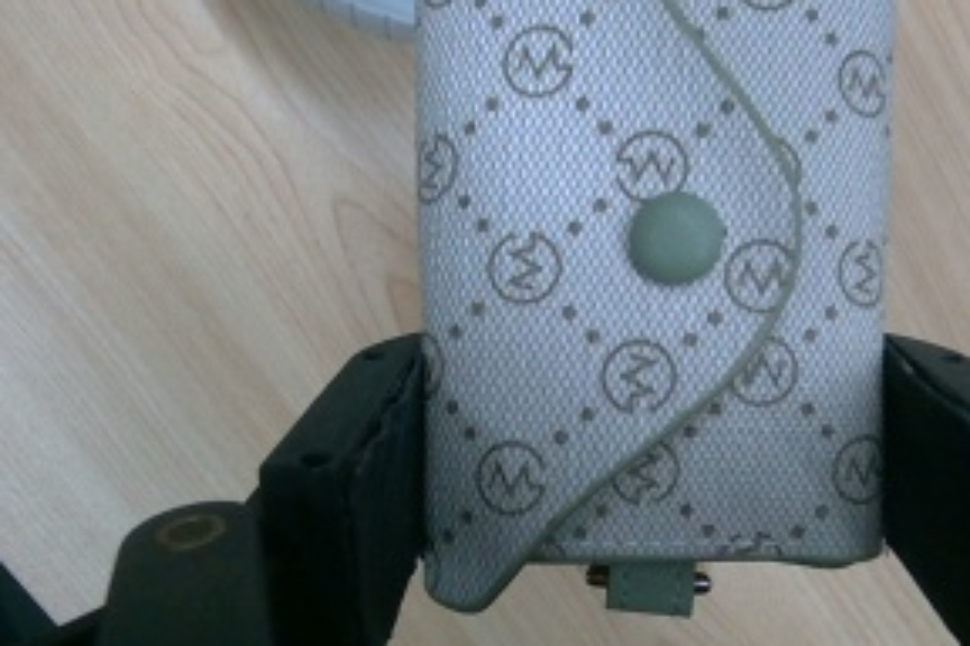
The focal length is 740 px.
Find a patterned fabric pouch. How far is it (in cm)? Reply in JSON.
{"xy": [655, 220], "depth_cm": 8.3}
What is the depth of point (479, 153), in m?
0.084
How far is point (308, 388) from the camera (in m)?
0.219
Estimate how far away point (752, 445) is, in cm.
8.7
